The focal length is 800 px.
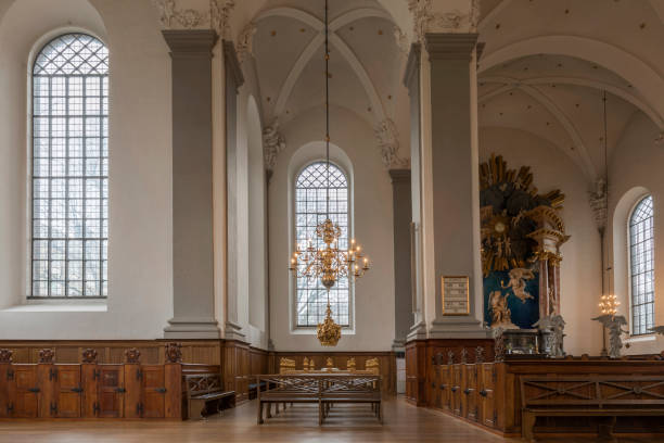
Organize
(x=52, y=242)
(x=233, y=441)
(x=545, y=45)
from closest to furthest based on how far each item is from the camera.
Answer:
(x=233, y=441), (x=52, y=242), (x=545, y=45)

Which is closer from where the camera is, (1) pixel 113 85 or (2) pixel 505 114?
(1) pixel 113 85

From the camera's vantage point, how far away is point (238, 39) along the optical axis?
1427 centimetres

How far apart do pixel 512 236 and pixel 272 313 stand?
306 inches

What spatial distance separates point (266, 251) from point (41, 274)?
6883mm

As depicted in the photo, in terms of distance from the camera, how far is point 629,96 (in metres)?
20.0

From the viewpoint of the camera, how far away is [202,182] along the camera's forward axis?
491 inches

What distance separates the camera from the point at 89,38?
15078mm

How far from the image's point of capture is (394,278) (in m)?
20.3

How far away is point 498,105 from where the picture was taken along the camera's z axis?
23.2m

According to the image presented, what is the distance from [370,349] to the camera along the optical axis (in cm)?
2014

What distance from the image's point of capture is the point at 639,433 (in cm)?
793

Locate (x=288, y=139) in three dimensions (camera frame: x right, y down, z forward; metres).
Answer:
(-1.15, -2.15, 20.97)

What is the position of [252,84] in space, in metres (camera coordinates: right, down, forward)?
(-1.82, -3.13, 18.22)

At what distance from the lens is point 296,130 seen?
21.0 metres

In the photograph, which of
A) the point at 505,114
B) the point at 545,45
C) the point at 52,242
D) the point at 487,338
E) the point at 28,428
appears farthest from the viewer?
the point at 505,114

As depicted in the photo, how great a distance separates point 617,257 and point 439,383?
13546 mm

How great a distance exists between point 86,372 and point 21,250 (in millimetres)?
5071

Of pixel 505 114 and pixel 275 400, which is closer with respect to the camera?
pixel 275 400

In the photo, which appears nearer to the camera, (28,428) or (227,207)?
(28,428)

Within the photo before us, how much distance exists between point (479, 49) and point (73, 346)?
8410 mm

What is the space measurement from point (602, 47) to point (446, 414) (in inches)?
412

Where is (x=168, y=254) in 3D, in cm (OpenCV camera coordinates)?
(-271, 55, 1327)
